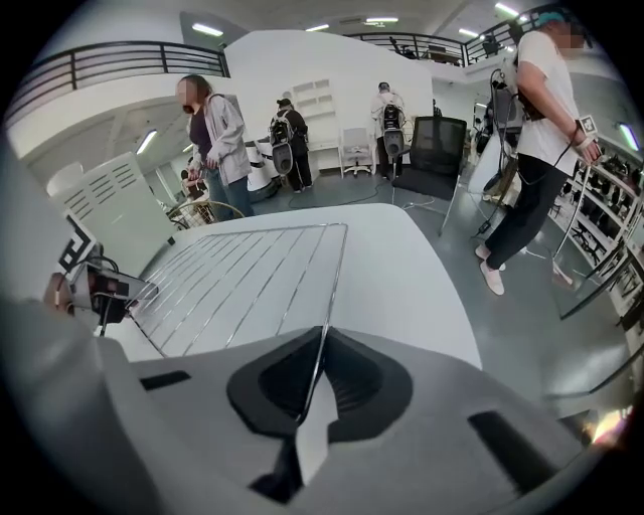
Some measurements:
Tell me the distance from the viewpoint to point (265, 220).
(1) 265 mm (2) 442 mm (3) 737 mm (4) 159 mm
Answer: 1
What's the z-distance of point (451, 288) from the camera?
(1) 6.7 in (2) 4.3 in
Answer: 2
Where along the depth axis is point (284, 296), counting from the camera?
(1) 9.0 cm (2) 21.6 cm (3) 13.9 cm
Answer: 3
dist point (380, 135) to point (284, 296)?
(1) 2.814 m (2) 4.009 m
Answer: 1
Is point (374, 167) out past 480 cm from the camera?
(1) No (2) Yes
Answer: 1
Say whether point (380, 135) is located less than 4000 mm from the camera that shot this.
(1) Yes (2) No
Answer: 1
